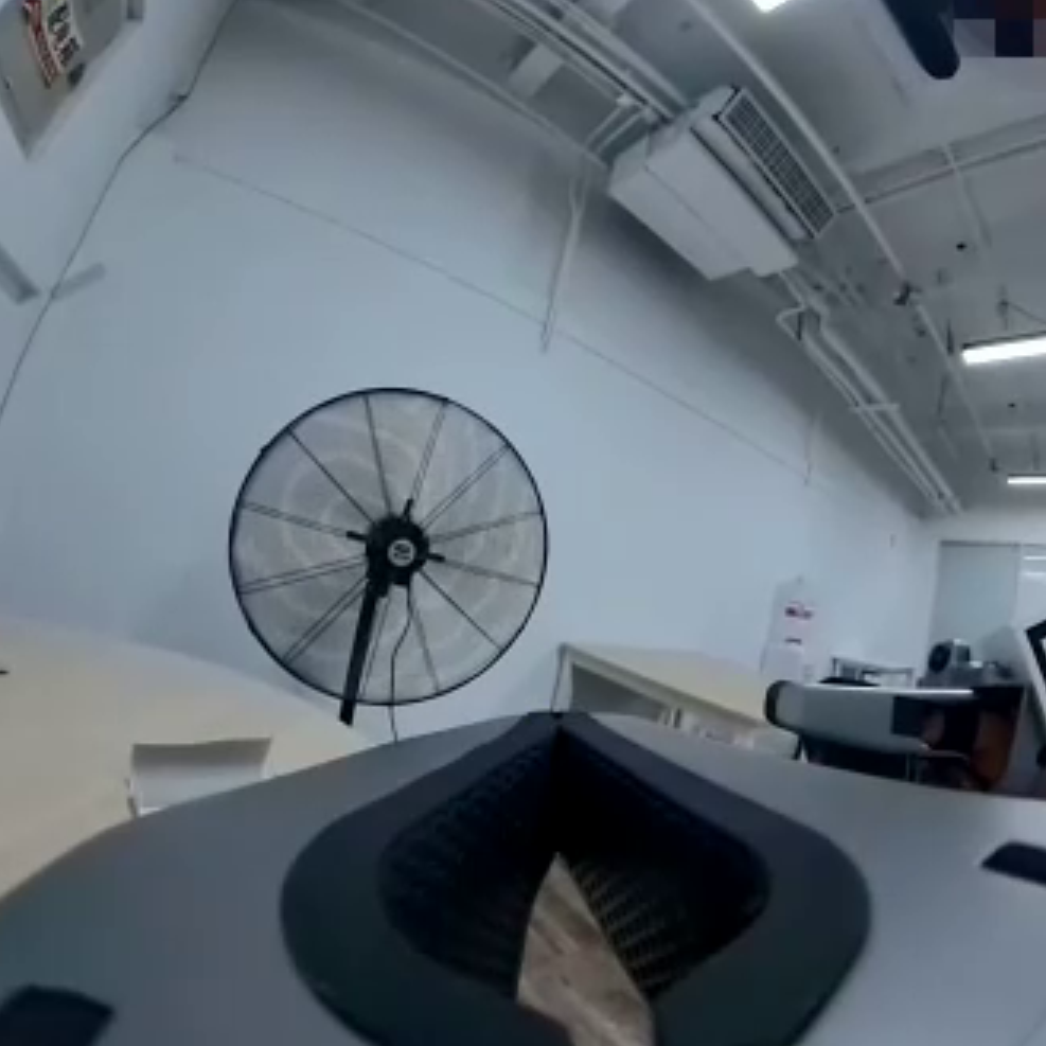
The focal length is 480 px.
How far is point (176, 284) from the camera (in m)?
1.331
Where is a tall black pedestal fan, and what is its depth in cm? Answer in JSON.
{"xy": [392, 542], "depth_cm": 116.8}
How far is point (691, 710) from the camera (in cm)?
155.7
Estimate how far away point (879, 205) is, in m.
2.260
